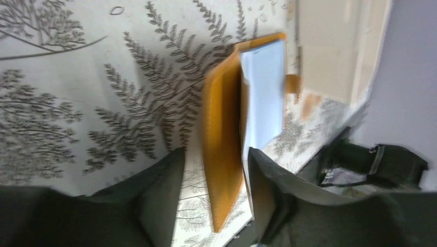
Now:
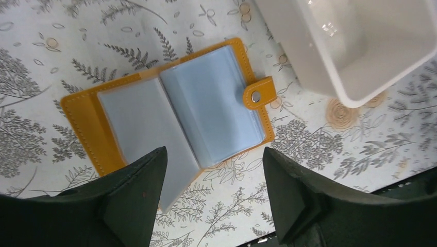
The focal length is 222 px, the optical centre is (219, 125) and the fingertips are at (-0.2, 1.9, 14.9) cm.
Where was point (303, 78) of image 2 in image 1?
[308, 81]
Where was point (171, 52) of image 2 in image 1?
[243, 31]
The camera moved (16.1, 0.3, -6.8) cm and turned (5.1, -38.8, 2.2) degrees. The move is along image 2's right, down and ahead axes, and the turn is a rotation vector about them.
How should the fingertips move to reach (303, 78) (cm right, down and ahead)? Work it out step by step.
In image 1: (308, 81)
Lens distortion: small
Corrected for the turn = (308, 81) rotated by (-5.1, 38.8, -2.2) degrees = (602, 62)
Parallax in x = 602 - 303 = 299 px
Pixels from centre = 602 - 219 = 383 px
Depth = (focal length * move right - pixels from centre * move ahead) / parallax = (222 * 16.1 - 383 * (-6.8)) / 299 = (3574.2 - (-2604.4)) / 299 = 6178.6 / 299 = 20.7 cm
Right of the camera = (x - centre x) * depth / focal length = (303 - 219) * 20.7 / 222 = 7.8 cm
Down from the camera = (y - centre y) * depth / focal length = (78 - 125) * 20.7 / 222 = -4.4 cm
Offset = (right, down, depth) - fingertips = (7.8, -4.4, 20.7) - (-0.2, 1.9, 14.9) = (8.0, -6.3, 5.8) cm
Between the fingers? no
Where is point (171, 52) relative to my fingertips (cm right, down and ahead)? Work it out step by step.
In image 1: (243, 31)
Lens distortion: small
Corrected for the turn = (243, 31) rotated by (-5.1, 38.8, -2.2) degrees = (429, 19)
Parallax in x = 429 - 171 = 258 px
Pixels from centre = 429 - 219 = 210 px
Depth = (focal length * move right - pixels from centre * move ahead) / parallax = (222 * 16.1 - 210 * (-6.8)) / 258 = (3574.2 - (-1428)) / 258 = 5002.2 / 258 = 19.4 cm
Right of the camera = (x - centre x) * depth / focal length = (171 - 219) * 19.4 / 222 = -4.2 cm
Down from the camera = (y - centre y) * depth / focal length = (52 - 125) * 19.4 / 222 = -6.4 cm
Offset = (right, down, depth) - fingertips = (-4.2, -6.4, 19.4) - (-0.2, 1.9, 14.9) = (-4.0, -8.3, 4.5) cm
Between the fingers? no
